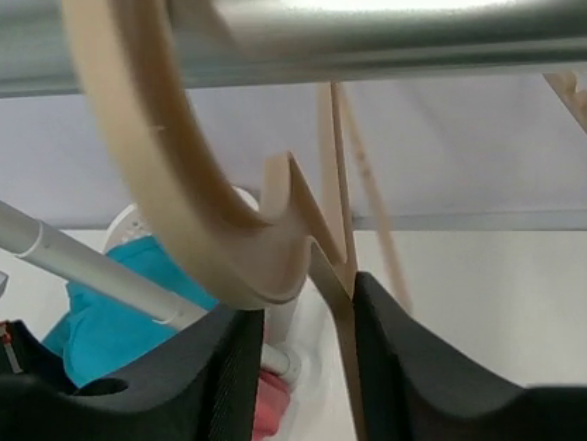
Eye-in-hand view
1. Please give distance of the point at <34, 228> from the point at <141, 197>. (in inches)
approximately 9.4 in
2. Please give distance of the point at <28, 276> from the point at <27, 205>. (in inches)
approximately 4.7 in
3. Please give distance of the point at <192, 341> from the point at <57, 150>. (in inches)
approximately 24.6 in
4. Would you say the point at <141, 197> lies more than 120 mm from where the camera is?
no
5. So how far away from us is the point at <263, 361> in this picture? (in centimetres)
approximately 52.9 cm
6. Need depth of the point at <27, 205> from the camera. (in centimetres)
approximately 84.3 cm
